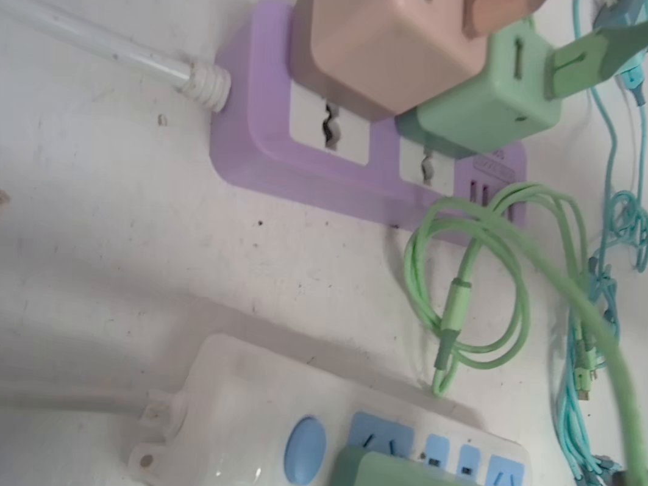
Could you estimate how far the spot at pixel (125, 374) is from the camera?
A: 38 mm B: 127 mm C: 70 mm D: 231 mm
B: 127 mm
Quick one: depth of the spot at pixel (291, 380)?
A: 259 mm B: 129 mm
B: 129 mm
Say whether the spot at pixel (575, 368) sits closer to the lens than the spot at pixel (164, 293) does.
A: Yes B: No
B: No
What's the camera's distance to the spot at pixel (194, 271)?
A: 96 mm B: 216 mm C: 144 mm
C: 144 mm
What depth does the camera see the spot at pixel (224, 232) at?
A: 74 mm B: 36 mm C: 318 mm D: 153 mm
D: 153 mm
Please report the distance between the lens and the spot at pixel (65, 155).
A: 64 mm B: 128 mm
B: 128 mm
